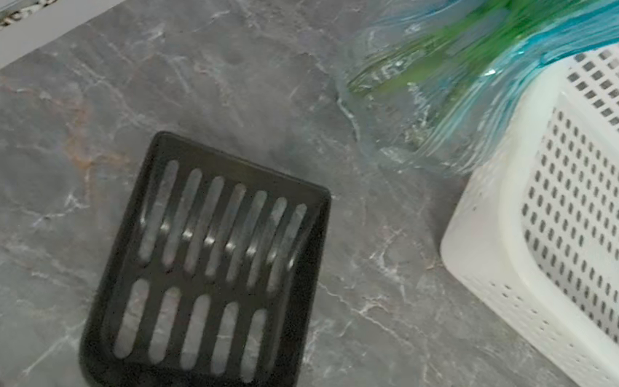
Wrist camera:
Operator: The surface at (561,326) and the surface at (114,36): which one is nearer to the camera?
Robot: the surface at (561,326)
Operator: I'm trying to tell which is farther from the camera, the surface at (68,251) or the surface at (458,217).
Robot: the surface at (458,217)
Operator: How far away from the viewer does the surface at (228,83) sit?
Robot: 29.6 centimeters
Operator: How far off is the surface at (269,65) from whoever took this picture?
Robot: 31.1 centimeters
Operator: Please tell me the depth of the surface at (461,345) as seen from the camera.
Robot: 31.8 centimeters
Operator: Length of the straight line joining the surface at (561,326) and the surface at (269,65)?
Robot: 21.3 centimeters
